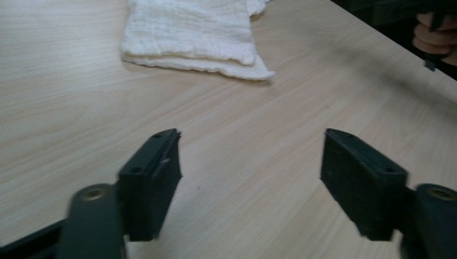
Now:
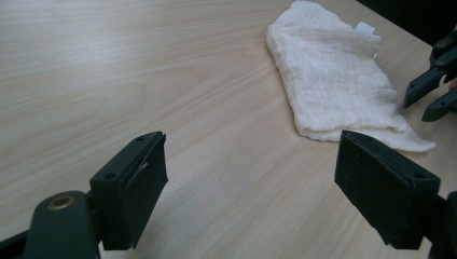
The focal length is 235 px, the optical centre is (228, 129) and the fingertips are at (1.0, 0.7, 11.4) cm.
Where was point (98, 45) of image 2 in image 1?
[82, 52]
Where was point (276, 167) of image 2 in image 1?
[257, 174]
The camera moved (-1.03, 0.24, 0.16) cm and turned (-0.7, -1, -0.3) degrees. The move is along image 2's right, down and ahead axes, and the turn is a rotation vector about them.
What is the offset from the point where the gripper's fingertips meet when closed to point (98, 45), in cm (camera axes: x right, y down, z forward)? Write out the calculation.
Same point in image 1: (82, 52)
Lens distortion: small
Without the rotation = (82, 52) rotated by (0.7, 1, 0.3) degrees = (87, 49)
Parallax in x = 87 - 98 = -11 px
Pixels from centre = 87 - 228 = -141 px
Depth = (focal length * move right - pixels from centre * move ahead) / parallax = (235 * (-1.03) - (-141) * 0.16) / (-11) = (-242.05 - (-22.56)) / (-11) = -219.49 / (-11) = 20.0 cm
Right of the camera = (x - centre x) * depth / focal length = (98 - 228) * 20.0 / 235 = -11.1 cm
Down from the camera = (y - centre y) * depth / focal length = (45 - 129) * 20.0 / 235 = -7.1 cm
From the fingertips = (right, down, depth) - fingertips = (-11.1, -7.1, 20.0) - (1.0, 0.7, 11.4) = (-12.1, -7.8, 8.6) cm
Would the fingertips close on that exact spot? no
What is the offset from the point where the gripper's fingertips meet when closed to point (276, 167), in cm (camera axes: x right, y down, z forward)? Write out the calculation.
Same point in image 1: (257, 174)
Lens distortion: small
Without the rotation = (257, 174) rotated by (0.7, 1, 0.3) degrees = (261, 171)
Parallax in x = 261 - 276 = -15 px
Pixels from centre = 261 - 228 = 33 px
Depth = (focal length * move right - pixels from centre * move ahead) / parallax = (235 * (-1.03) - 33 * 0.16) / (-15) = (-242.05 - 5.28) / (-15) = -247.33 / (-15) = 16.5 cm
Right of the camera = (x - centre x) * depth / focal length = (276 - 228) * 16.5 / 235 = 3.4 cm
Down from the camera = (y - centre y) * depth / focal length = (167 - 129) * 16.5 / 235 = 2.7 cm
From the fingertips = (right, down, depth) - fingertips = (3.4, 2.7, 16.5) - (1.0, 0.7, 11.4) = (2.4, 2.0, 5.1) cm
Would the fingertips close on that exact spot? no
